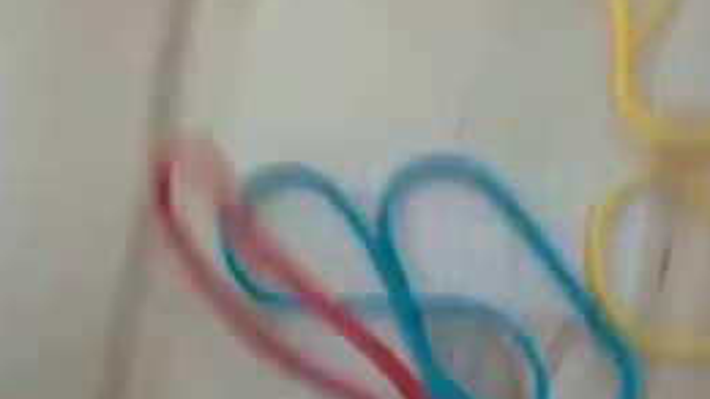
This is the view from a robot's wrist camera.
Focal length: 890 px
Input: Quick sanity check: the surface at (x=107, y=176) more than 10 cm out from the camera? Reply YES or NO.
Output: YES
Input: So how far is the surface at (x=441, y=195) from the surface at (x=45, y=15)? In cm, please. Answer in a sentence.
Output: I get 8.5 cm.
Input: How far apart, point to point, are the surface at (x=350, y=367) and the surface at (x=107, y=176)? In cm, please. Tell me briefly.
Output: Around 6.0 cm, point to point.
